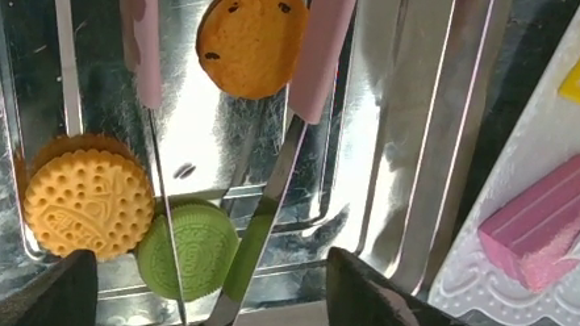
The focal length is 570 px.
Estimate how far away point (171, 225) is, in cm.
23.0
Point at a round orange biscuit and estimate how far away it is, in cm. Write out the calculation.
Pixel: (255, 19)
Opposite edges: (199, 25), (299, 50)
Apparent span = √((299 − 199)² + (50 − 25)²) = 103 px
Actual span ≈ 3.8 cm
Distance from the camera = focal length × actual span ÷ apparent span = 570 × 3.8 ÷ 103 = 21.0 cm
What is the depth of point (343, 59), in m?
0.227
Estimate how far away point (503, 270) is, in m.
0.286
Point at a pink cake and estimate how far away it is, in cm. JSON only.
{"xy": [530, 232], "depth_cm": 26.6}
